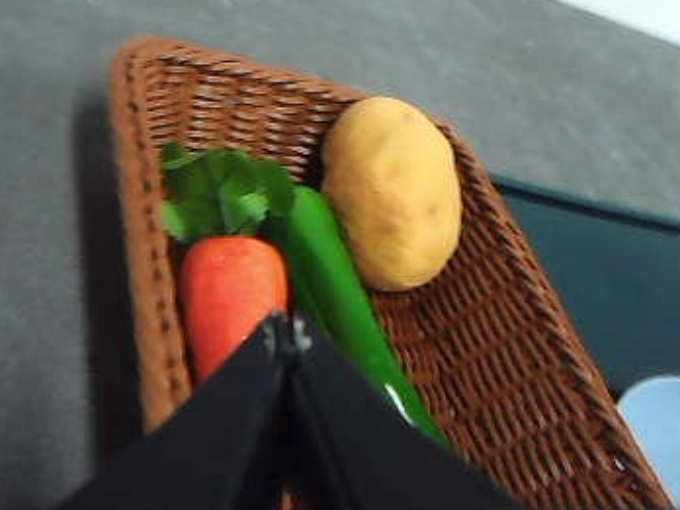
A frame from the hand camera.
The actual distance between the green pepper at 331,294 and the carrot at 235,280 is close to 53 mm.
The distance from the brown wicker basket at 491,352 to the yellow-tan potato at 391,180 is 86 mm.
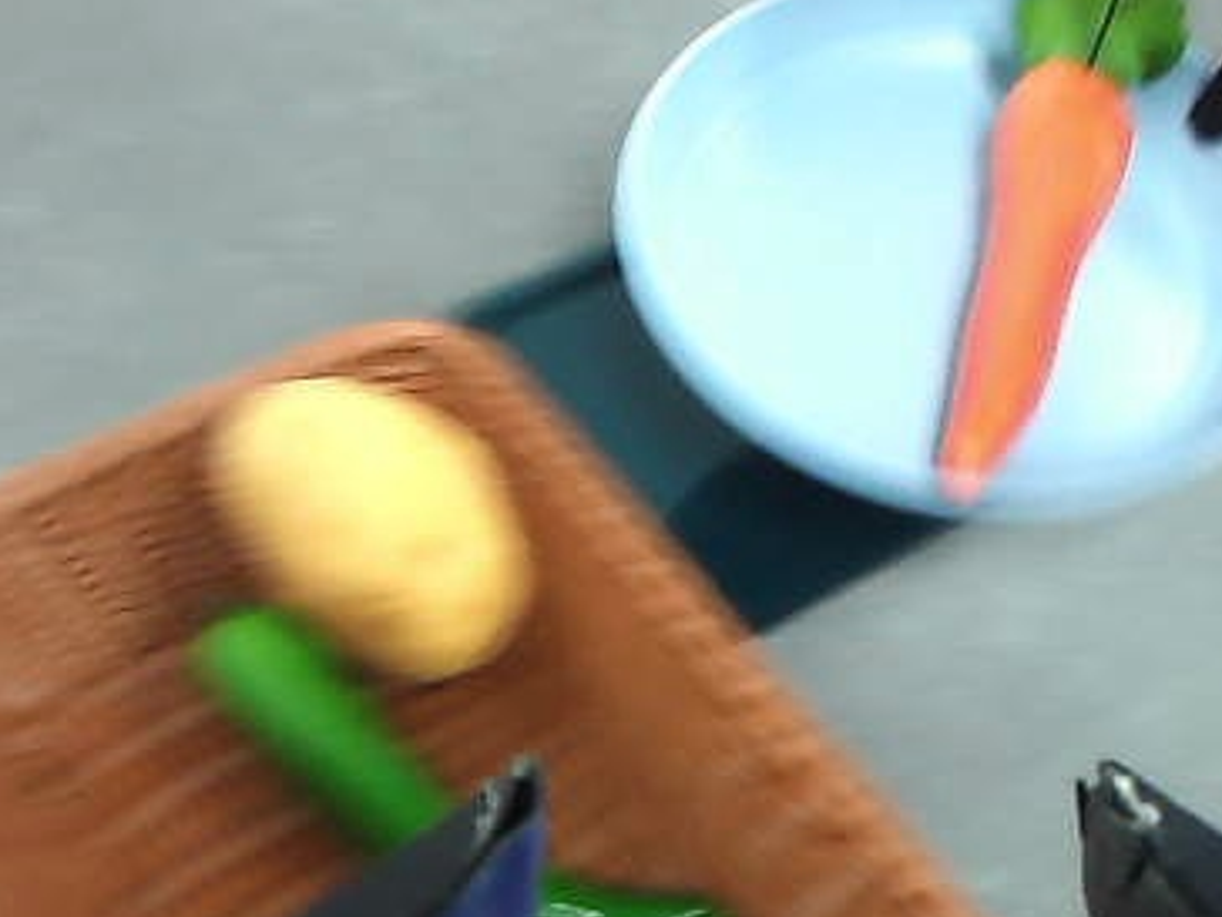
The actual distance between the plate at 804,162 and the yellow-tan potato at 370,508 is close to 244 mm.
